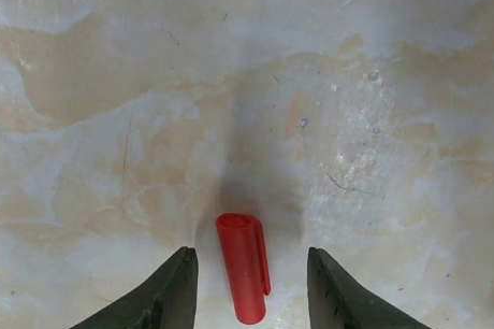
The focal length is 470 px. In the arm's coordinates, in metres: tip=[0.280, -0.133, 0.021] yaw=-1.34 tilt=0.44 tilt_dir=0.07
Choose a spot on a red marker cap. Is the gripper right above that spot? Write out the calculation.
Red marker cap: at (241, 234)
Where the gripper would land: (250, 253)
Offset right in the image ≈ -0.002 m
Offset up in the image ≈ 0.008 m
Image right, in the arm's axes = (cos(yaw), sin(yaw)) = (cos(-1.34), sin(-1.34)) = (0.229, -0.973)
Image up, in the arm's axes = (-sin(yaw), cos(yaw)) = (0.973, 0.229)
Move = offset right × image right + offset up × image up = -0.002 × (0.229, -0.973) + 0.008 × (0.973, 0.229) = (0.007, 0.004) m
New position = tip + move = (0.280, -0.133) + (0.007, 0.004) = (0.287, -0.129) m
Length of the move = √(0.007² + 0.004²) = 0.008 m
Lined up (within 0.02 m)? 0.008 < 0.02, so yes
